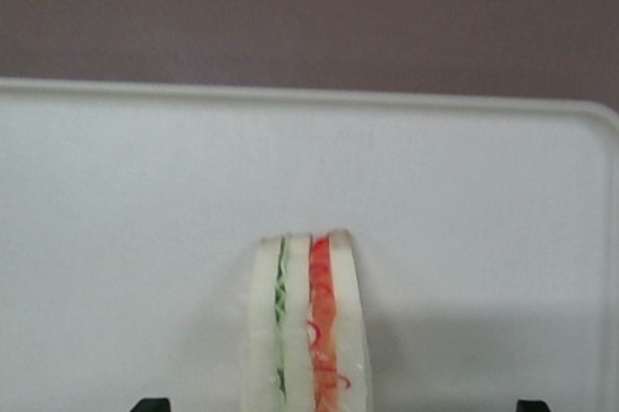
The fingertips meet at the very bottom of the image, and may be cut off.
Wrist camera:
the tray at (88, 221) side relative to gripper (left/right): Left.
Up or down in image to aim the fingers at the tray: Up.
distance from camera to the tray: 29.1 cm.
